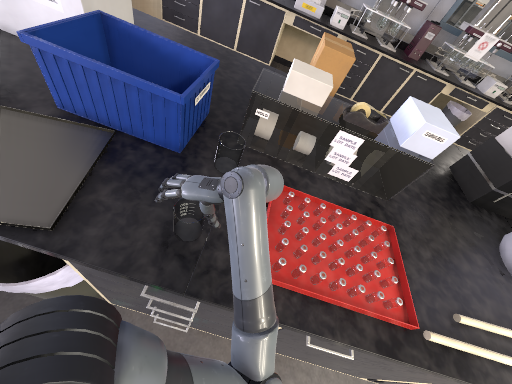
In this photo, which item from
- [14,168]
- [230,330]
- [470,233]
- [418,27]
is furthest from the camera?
[418,27]

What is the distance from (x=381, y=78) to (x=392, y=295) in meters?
3.652

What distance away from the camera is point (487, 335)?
0.705 m

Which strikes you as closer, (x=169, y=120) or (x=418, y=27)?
(x=169, y=120)

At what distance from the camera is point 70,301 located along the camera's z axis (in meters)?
0.194

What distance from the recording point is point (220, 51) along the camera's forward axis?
1.425 metres

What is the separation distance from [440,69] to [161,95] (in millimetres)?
4312

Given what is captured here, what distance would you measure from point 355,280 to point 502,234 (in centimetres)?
101.8

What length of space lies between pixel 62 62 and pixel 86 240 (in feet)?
1.694

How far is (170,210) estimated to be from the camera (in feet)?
2.112

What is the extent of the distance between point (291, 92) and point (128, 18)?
0.880 meters

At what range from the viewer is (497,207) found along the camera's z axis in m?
1.168

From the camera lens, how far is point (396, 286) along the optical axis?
712 millimetres

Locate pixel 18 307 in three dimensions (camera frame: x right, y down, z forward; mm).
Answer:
(-1168, 568, 1066)

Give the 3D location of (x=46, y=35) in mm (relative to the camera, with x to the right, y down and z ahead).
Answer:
(-611, -456, 632)

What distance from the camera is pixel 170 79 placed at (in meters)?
0.902

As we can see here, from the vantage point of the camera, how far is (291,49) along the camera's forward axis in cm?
381.2

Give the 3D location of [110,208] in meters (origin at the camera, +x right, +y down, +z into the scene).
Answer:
(-0.400, 0.045, 0.595)

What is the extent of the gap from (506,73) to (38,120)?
5.707m

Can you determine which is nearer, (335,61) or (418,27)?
(335,61)

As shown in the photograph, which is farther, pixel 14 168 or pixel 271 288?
pixel 14 168

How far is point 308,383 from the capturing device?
1223 millimetres

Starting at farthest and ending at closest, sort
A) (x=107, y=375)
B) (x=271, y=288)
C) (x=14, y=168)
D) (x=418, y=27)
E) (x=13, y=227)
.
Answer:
(x=418, y=27) > (x=14, y=168) > (x=13, y=227) > (x=271, y=288) > (x=107, y=375)
